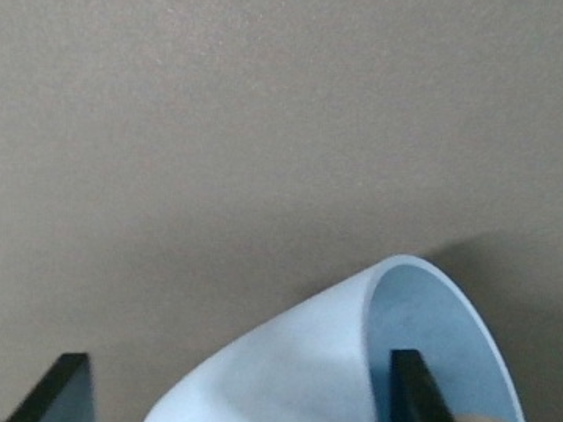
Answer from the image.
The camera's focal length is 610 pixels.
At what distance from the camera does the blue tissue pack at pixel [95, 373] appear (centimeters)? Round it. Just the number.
Not found
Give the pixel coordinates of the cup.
[290, 411]
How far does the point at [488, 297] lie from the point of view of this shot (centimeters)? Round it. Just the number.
19
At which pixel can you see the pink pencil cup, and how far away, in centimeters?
Can't see any pink pencil cup
